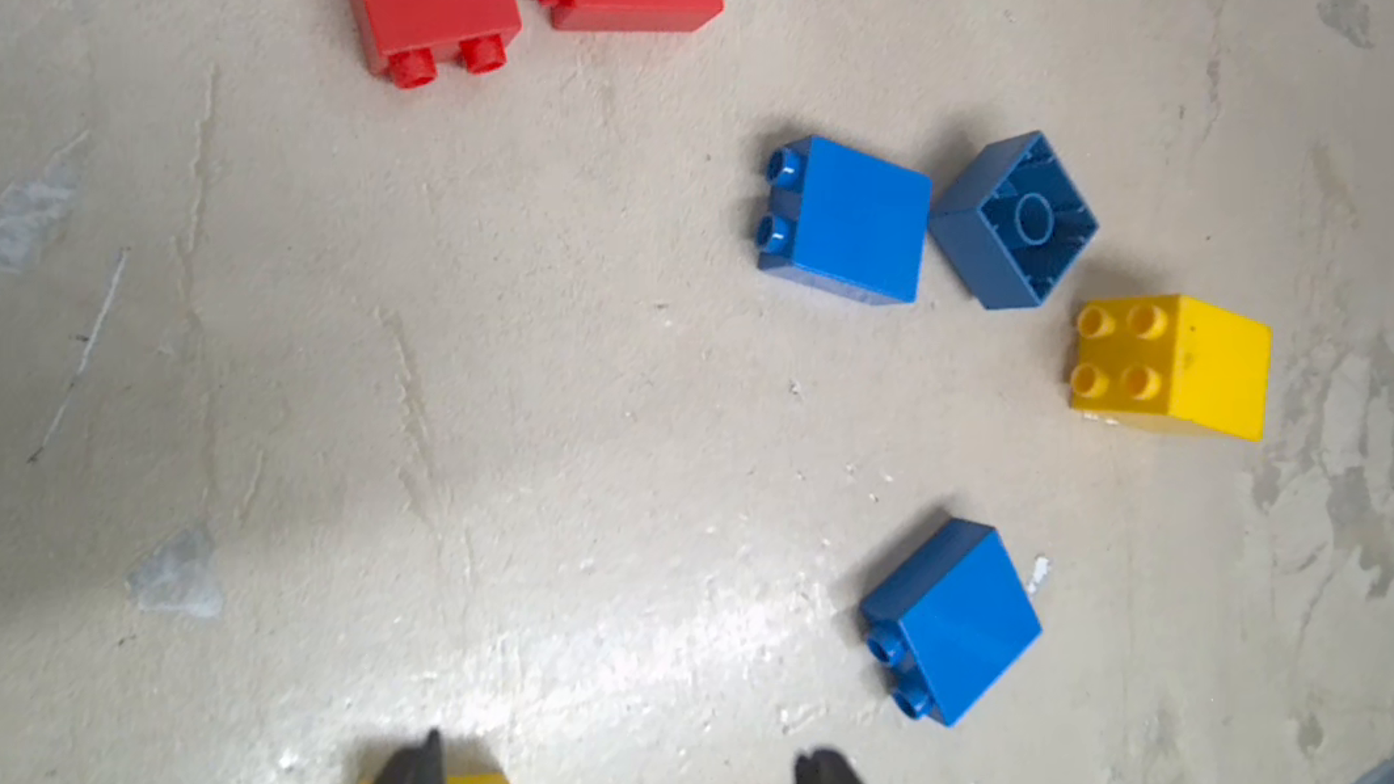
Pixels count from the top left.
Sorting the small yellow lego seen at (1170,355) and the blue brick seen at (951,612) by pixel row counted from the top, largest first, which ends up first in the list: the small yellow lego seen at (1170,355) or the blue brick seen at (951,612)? the blue brick
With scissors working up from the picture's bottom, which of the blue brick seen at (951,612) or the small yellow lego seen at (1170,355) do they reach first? the blue brick
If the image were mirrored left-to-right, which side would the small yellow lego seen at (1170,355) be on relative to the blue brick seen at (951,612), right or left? left
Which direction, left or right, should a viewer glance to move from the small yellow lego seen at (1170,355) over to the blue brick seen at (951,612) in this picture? left
